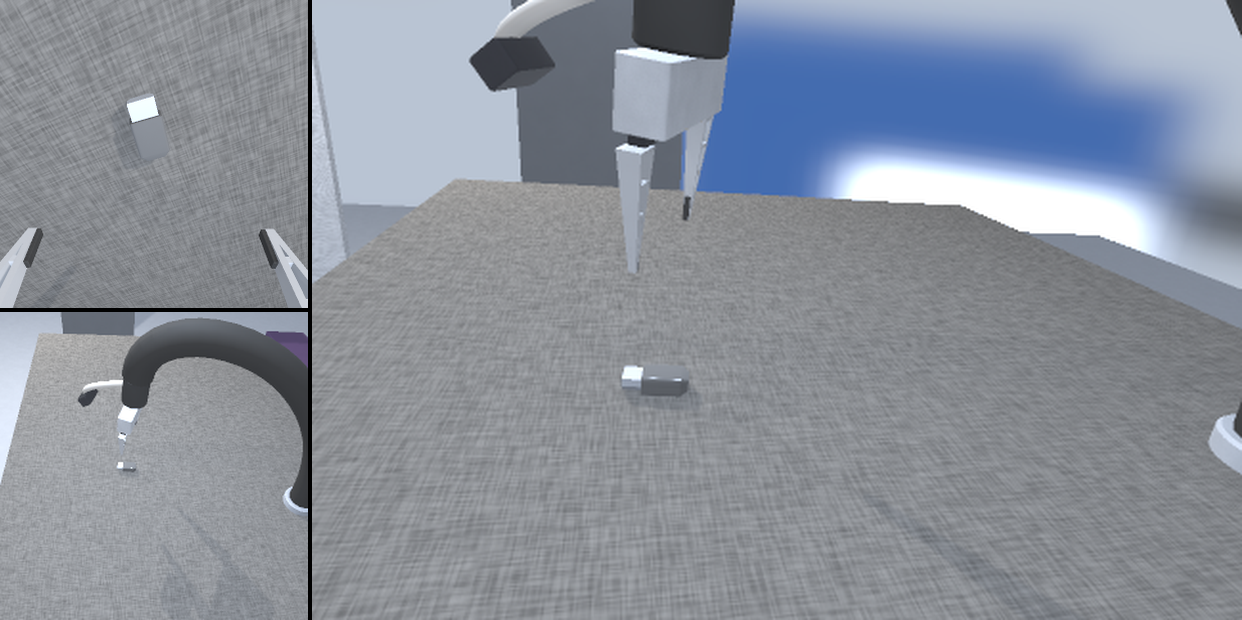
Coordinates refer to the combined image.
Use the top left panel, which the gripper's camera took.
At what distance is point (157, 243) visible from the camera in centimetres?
30.7

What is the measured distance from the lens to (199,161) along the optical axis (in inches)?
10.37

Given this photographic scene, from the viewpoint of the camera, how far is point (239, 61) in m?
0.227

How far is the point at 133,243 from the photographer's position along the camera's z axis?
0.995 ft

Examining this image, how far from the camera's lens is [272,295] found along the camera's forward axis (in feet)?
1.234

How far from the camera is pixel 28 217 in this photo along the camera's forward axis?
10.79 inches

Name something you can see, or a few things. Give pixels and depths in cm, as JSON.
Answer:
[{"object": "plug", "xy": [148, 127], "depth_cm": 22.6}]
